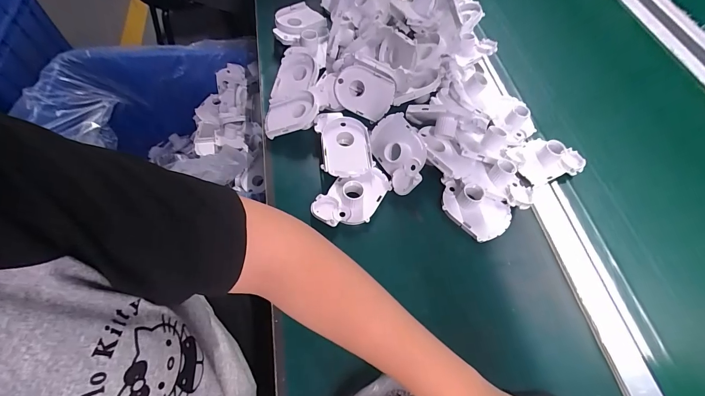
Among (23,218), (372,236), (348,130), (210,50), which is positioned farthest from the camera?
(210,50)

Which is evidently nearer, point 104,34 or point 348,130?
point 348,130

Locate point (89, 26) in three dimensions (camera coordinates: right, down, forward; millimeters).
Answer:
(-960, -625, 1180)

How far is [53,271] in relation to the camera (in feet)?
0.565

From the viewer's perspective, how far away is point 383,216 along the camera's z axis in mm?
412

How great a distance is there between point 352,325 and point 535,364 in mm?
230

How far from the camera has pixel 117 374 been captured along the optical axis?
0.651ft

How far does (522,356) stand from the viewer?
359mm

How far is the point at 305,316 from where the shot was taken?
282mm

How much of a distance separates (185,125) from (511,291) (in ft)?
2.618

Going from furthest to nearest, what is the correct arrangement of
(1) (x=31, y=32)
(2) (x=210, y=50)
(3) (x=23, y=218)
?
1. (1) (x=31, y=32)
2. (2) (x=210, y=50)
3. (3) (x=23, y=218)

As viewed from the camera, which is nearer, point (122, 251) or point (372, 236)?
point (122, 251)

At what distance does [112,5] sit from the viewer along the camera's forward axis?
3.568ft

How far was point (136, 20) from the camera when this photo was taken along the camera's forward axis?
3.651 ft

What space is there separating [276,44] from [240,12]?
52.8 cm

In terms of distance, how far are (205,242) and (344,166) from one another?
0.738ft

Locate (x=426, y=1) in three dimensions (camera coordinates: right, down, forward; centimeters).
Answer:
(11.7, -31.0, 50.9)

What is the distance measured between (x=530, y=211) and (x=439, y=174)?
122mm

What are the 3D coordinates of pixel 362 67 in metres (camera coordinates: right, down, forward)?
(0.013, -0.183, 0.452)

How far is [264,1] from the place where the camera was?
72.2cm

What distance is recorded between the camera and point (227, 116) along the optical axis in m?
0.705

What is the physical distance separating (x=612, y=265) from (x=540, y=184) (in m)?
0.130

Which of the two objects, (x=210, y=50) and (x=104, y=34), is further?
(x=104, y=34)
